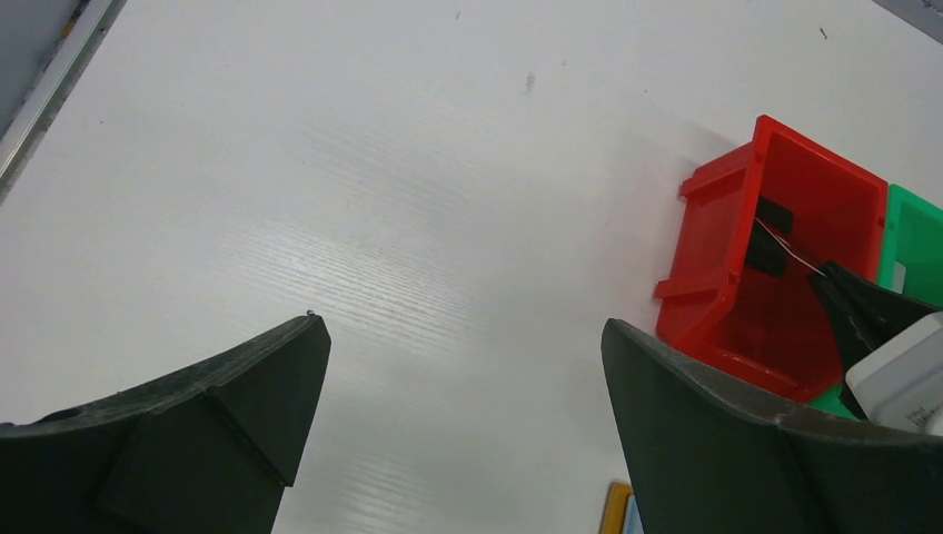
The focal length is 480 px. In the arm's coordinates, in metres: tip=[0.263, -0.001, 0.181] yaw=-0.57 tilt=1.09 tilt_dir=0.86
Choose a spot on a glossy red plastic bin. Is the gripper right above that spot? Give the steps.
Glossy red plastic bin: pixel (764, 342)
Going straight down, the gripper lands at: (404, 343)
Gap right in the picture ≈ 0.292 m
Gap up in the picture ≈ 0.003 m
Picture right, in the arm's axes = (cos(yaw), sin(yaw)) = (cos(-0.57), sin(-0.57)) = (0.842, -0.540)
Picture up, in the arm's axes = (-sin(yaw), cos(yaw)) = (0.540, 0.842)
Move = gap right × picture right + gap up × picture up = 0.292 × (0.842, -0.540) + 0.003 × (0.540, 0.842) = (0.247, -0.155) m
Target = tip + move = (0.263, -0.001) + (0.247, -0.155) = (0.510, -0.156) m
Length of the move = √(0.247² + (-0.155)²) = 0.292 m
Lined up (within 0.02 m)? 0.292 ≥ 0.02, so no
